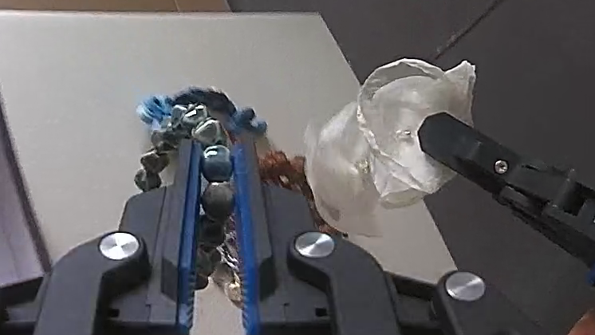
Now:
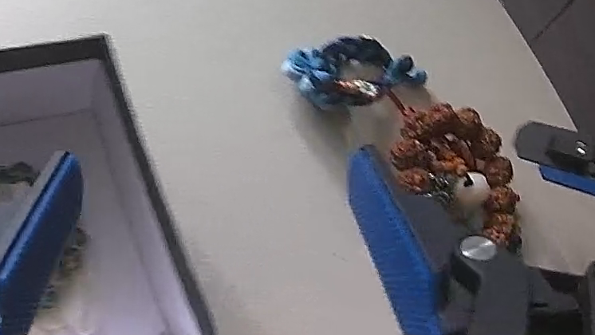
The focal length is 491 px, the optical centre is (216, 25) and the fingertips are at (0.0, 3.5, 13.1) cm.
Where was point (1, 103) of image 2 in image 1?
out of view
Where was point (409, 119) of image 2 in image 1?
[248, 162]
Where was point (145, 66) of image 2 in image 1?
[24, 102]
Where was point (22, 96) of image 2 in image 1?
out of view
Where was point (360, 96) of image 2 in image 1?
[205, 139]
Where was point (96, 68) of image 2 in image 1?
out of view
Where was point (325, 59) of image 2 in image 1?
[176, 107]
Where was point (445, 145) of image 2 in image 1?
[276, 186]
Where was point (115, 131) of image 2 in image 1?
out of view
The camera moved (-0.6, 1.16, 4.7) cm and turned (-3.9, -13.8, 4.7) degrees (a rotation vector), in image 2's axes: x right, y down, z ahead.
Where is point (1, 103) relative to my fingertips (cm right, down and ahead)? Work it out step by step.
Same point in image 1: out of view, so can't triangulate
Estimated depth: about 18.9 cm
Right of the camera: about -9.0 cm
Down from the camera: about 3.3 cm
Offset = (right, down, depth) - fingertips = (-9.0, 3.3, 18.9) - (0.0, 3.5, 13.1) = (-9.0, -0.2, 5.8) cm
If I closed now, would that point be between the fingertips? no
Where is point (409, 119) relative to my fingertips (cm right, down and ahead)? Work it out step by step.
Same point in image 1: (248, 162)
Lens distortion: too large to triangulate
Estimated depth: about 24.9 cm
Right of the camera: about 10.5 cm
Down from the camera: about 5.1 cm
Offset = (right, down, depth) - fingertips = (10.5, 5.1, 24.9) - (0.0, 3.5, 13.1) = (10.5, 1.6, 11.8) cm
If I closed now, would that point be between the fingertips? no
